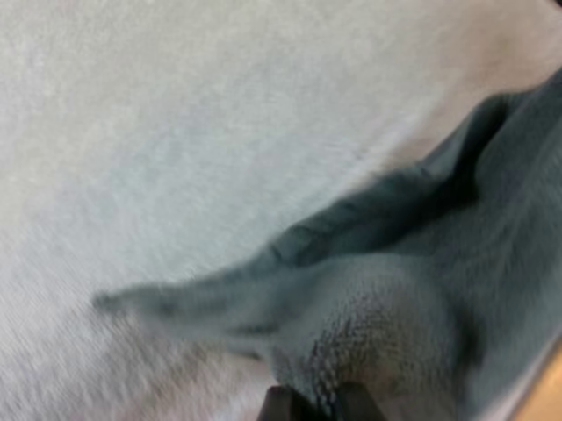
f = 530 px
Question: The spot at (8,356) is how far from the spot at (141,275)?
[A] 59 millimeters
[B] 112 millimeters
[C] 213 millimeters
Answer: B

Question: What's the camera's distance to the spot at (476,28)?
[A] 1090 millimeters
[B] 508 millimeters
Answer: B

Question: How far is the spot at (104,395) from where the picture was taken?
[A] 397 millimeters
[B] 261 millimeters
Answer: A

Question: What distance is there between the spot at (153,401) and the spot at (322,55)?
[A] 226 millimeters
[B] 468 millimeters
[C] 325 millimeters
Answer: C

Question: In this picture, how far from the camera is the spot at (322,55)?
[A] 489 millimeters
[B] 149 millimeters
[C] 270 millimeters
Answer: A

